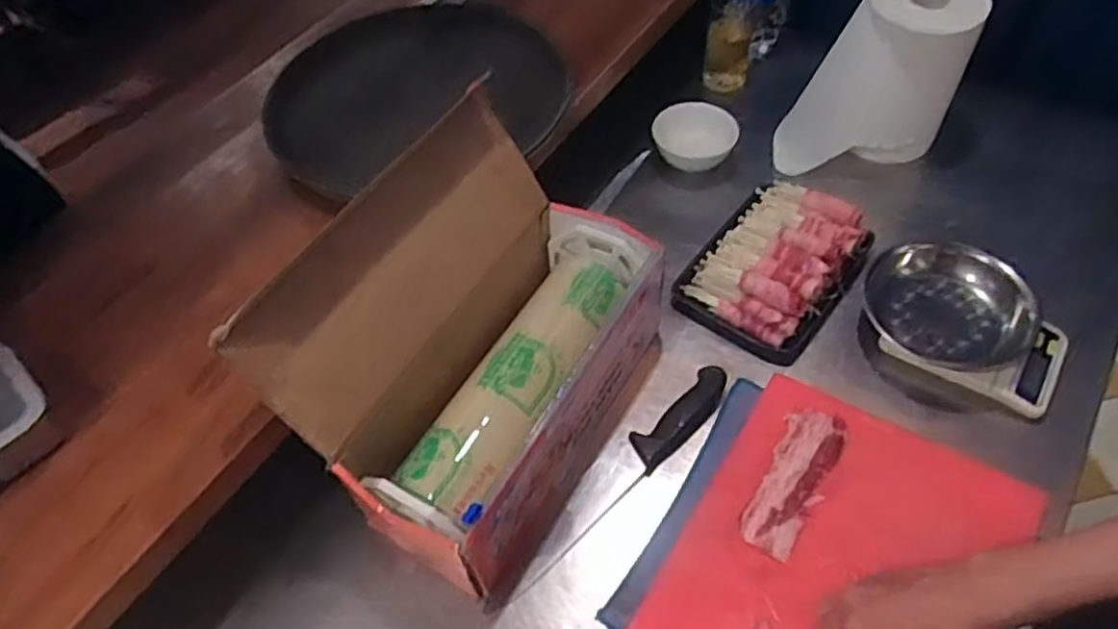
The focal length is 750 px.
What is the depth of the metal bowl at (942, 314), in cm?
81.1
